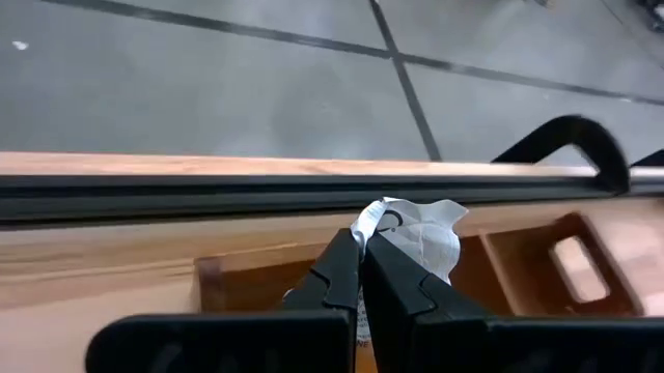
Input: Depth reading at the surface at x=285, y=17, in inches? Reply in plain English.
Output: It's 66.1 inches away.
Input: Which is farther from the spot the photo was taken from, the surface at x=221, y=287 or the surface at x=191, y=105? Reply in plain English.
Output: It would be the surface at x=191, y=105.
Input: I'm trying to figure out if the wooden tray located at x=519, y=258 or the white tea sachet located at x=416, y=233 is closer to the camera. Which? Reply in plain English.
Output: The white tea sachet is nearer the lens.
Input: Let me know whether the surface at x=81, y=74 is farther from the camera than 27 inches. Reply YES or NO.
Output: YES.
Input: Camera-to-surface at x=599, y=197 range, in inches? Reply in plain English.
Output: The depth is 13.6 inches.
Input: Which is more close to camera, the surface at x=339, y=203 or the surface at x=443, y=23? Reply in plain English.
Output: Looks like the surface at x=339, y=203.
